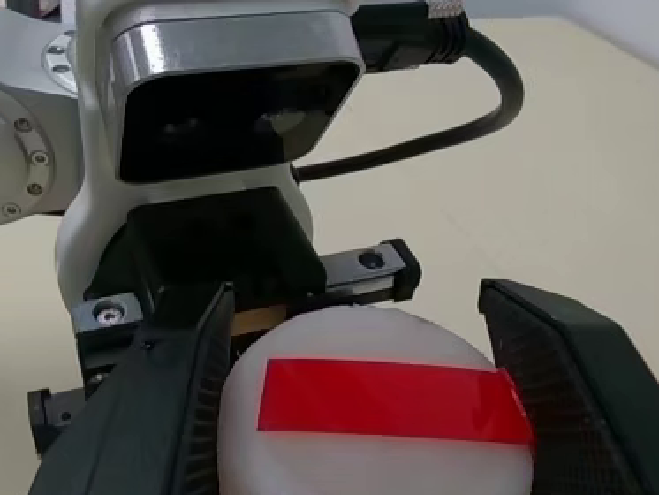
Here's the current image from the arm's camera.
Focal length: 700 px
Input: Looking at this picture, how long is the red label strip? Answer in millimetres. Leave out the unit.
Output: 30
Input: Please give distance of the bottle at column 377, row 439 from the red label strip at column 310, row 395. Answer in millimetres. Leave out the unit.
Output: 9
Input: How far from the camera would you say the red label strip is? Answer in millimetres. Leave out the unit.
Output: 80
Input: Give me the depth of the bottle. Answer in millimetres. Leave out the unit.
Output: 77
